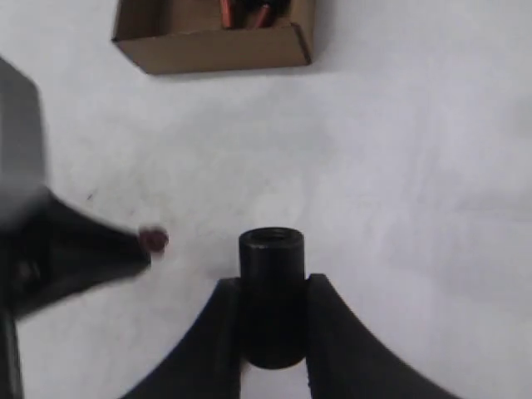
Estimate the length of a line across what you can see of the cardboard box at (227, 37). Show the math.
Physical size ≈ 15.5 cm
Opposite edges: (111, 37), (312, 37)
Size in the image = 312 - 111 = 201 px
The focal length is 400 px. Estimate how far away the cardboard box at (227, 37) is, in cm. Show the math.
Distance from the camera = focal length · physical size / size in the image = 400 · 15.5 / 201 = 30.8 cm
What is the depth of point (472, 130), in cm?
26.1
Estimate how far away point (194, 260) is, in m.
0.297
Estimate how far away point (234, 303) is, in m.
0.097
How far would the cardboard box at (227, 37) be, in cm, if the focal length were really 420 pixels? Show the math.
Distance from the camera = focal length · physical size / size in the image = 420 · 15.5 / 201 = 32.4 cm
